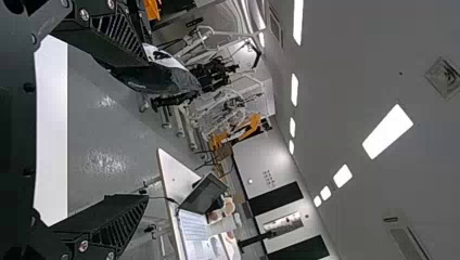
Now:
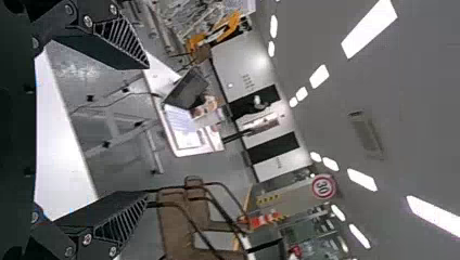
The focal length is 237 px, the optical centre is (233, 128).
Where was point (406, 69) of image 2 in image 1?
[438, 173]
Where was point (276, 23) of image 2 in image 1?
[294, 124]
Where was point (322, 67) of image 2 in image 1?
[345, 167]
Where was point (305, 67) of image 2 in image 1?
[327, 167]
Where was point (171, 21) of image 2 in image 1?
[198, 122]
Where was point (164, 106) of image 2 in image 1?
[178, 212]
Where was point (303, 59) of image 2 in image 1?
[323, 157]
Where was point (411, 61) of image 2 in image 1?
[442, 165]
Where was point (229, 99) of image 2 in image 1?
[249, 195]
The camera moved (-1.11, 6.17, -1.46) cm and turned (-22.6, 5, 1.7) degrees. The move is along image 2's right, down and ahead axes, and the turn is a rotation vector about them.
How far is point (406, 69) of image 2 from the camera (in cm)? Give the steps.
Match in image 1: (438, 173)
Lens distortion: small
With the camera's turn undone = (438, 173) rotated by (22.6, -5, -1.7) degrees = (406, 73)
Disparity in y = 73 - 69 = 4 px, too small to triangulate
Depth by eye: about 248.6 cm
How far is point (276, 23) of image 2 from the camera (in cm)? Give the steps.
Match in image 1: (294, 124)
Lens distortion: small
With the camera's turn undone = (294, 124) rotated by (22.6, -5, -1.7) degrees = (275, 24)
Disparity in x = 275 - 276 = -1 px, too small to triangulate
Depth by eye: about 694.9 cm
